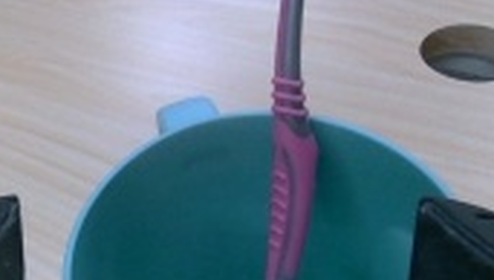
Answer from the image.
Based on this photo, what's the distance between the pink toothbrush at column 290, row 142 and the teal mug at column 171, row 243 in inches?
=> ~1.9 in
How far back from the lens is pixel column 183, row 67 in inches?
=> ~13.9 in
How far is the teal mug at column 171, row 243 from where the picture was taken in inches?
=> ~7.0 in
